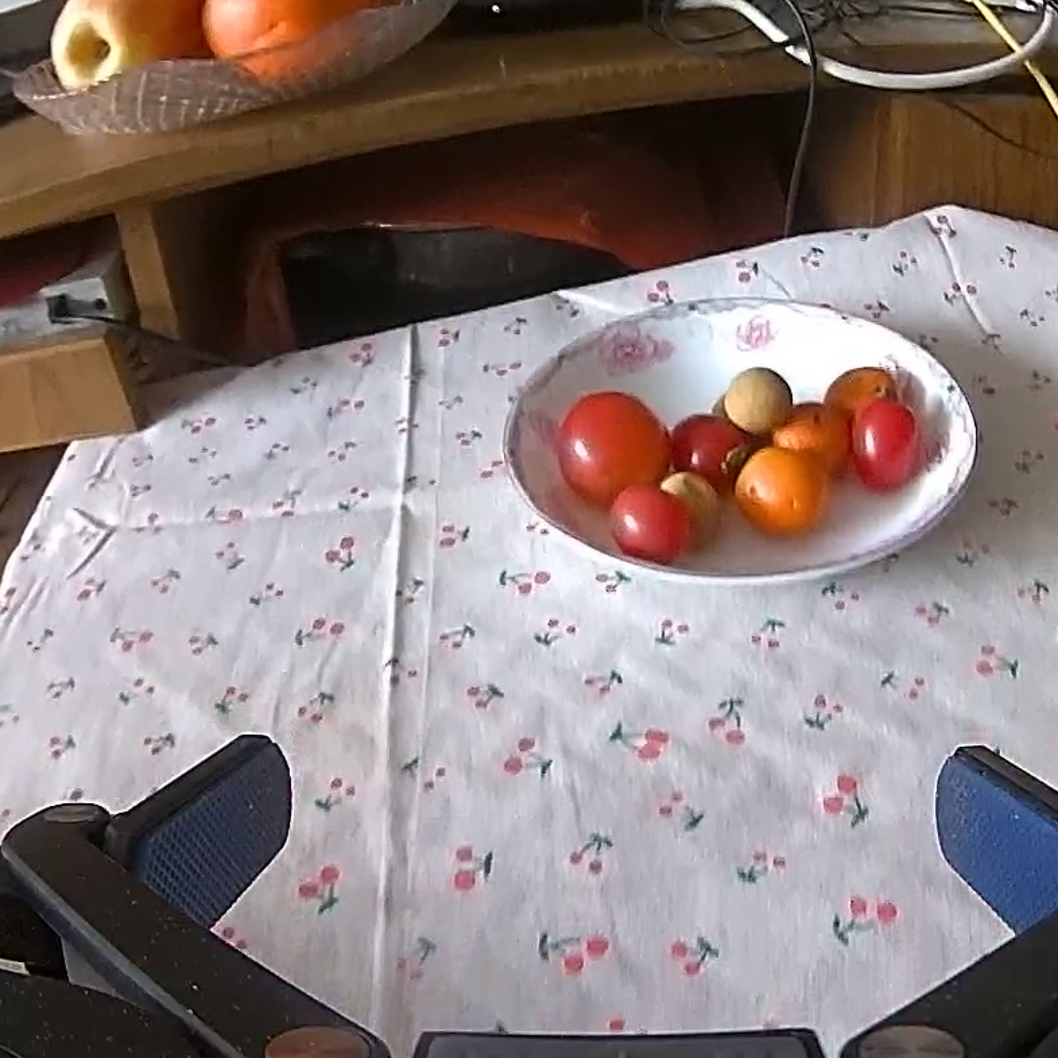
### If the photo were mistakenly rotated 180 degrees and then flipped top-to-bottom, which side of centre would the apple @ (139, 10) be on, left or right?
right

### Does hugging the right side of the frame give less or more clearance from the apple than hugging the left side?
more

